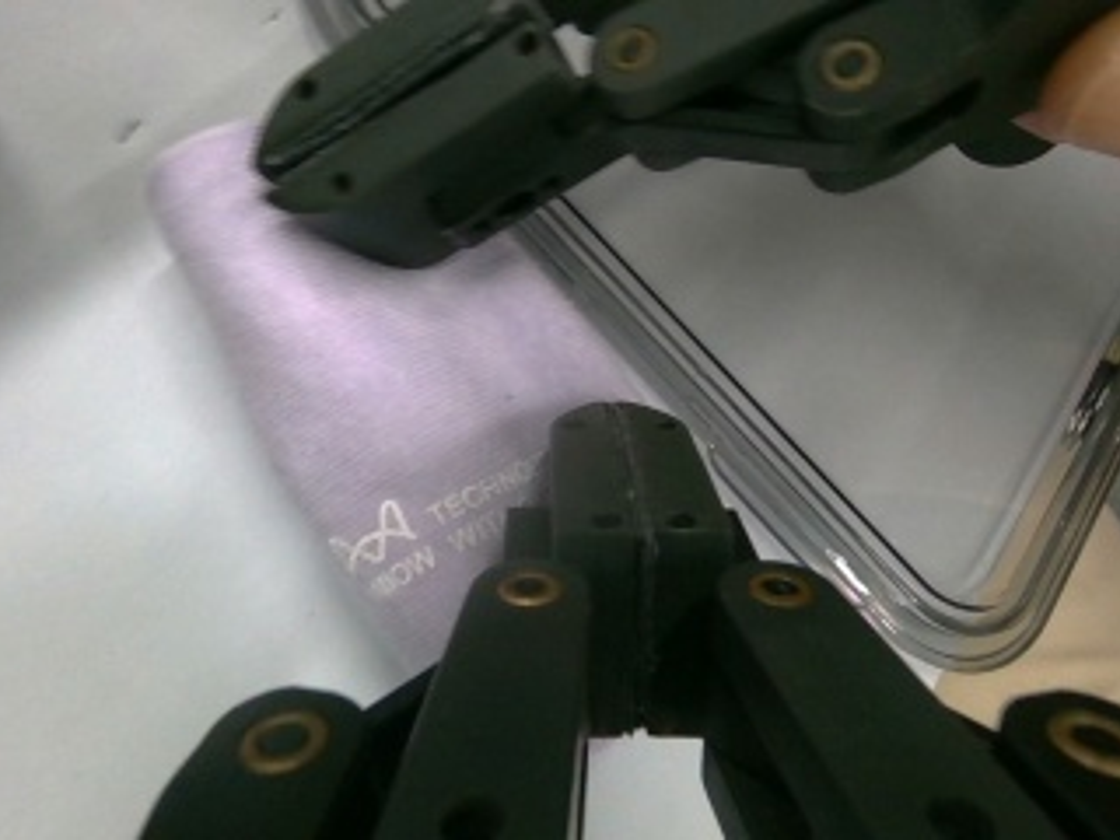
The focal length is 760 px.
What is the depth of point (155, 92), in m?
0.125
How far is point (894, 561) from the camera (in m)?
0.146
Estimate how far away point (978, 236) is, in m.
0.186
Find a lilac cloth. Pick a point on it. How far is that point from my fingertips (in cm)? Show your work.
Where the fingertips would meet: pixel (605, 470), depth: about 11.4 cm
Lilac cloth: pixel (411, 372), depth: about 9.2 cm
Ahead = object depth - fingertip depth = 9.2 - 11.4 = -2.2 cm
Right of the fingertips: about -2.5 cm
Down from the fingertips: about -1.3 cm
Total distance = sqrt(ahead^2 + right^2 + down^2) = sqrt((-2.2)^2 + (-2.5)^2 + (-1.3)^2) = 3.6 cm
